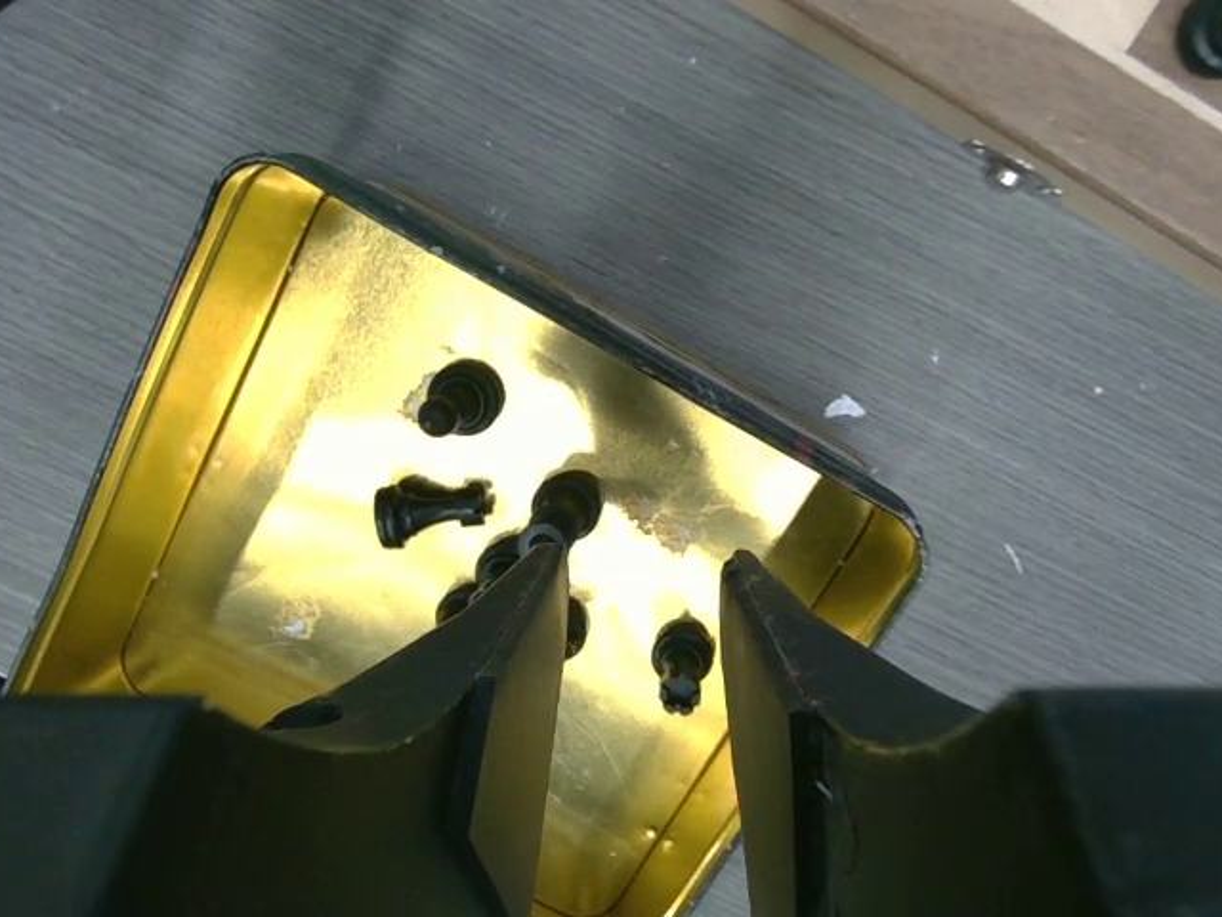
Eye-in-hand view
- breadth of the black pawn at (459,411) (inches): 0.8
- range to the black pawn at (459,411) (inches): 8.5
